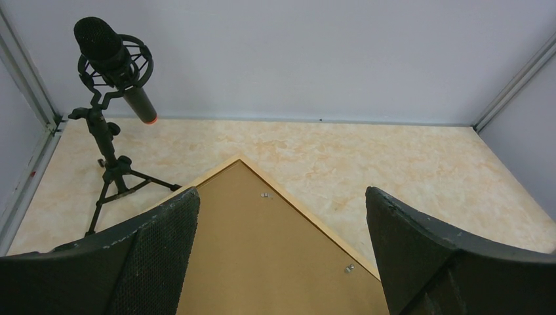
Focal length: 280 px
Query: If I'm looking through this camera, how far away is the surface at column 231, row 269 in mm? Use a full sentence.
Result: Seen from the camera, the surface at column 231, row 269 lies at a depth of 454 mm.
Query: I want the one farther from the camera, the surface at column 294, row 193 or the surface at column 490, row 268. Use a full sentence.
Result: Of the surface at column 294, row 193 and the surface at column 490, row 268, the one with the larger depth is the surface at column 294, row 193.
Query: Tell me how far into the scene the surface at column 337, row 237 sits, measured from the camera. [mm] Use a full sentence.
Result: The surface at column 337, row 237 lies at roughly 523 mm from the camera.
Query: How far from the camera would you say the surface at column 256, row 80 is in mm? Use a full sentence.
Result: The estimated depth of the surface at column 256, row 80 from the camera is 665 mm.
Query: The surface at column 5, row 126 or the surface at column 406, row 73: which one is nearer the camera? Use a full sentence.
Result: Of the surface at column 5, row 126 and the surface at column 406, row 73, the shallower in depth is the surface at column 5, row 126.
